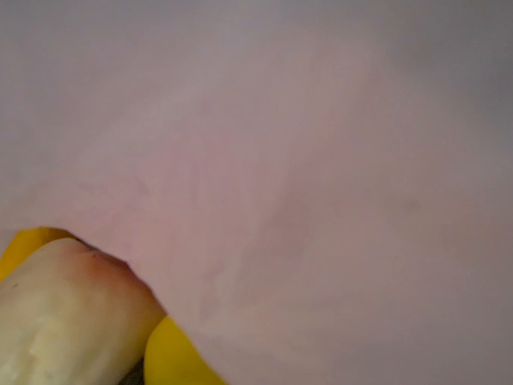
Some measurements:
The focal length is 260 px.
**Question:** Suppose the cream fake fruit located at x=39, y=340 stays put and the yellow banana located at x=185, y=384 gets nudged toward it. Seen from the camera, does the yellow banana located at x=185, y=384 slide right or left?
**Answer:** left

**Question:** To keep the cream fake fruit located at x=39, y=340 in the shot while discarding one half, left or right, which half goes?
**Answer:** right

